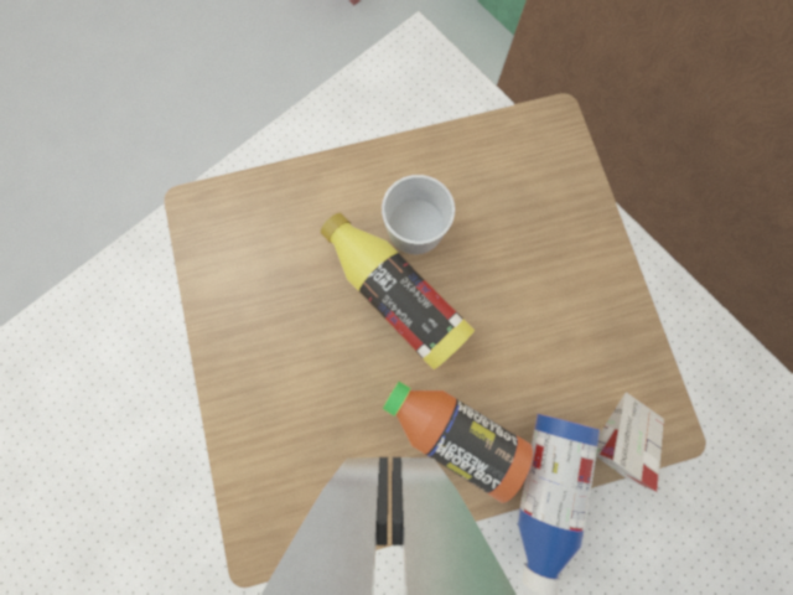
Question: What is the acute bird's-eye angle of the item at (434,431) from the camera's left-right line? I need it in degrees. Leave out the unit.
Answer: 31

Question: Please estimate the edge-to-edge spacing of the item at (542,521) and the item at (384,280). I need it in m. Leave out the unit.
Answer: 0.097

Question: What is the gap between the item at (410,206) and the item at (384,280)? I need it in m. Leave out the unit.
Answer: 0.007

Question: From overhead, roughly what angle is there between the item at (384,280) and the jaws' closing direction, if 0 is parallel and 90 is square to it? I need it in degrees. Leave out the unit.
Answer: 46

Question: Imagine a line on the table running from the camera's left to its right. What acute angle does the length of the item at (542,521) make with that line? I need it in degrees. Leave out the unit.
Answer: 76

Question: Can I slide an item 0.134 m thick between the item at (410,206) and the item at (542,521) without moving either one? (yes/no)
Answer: Yes.

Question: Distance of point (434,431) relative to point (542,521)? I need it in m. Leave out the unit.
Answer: 0.117

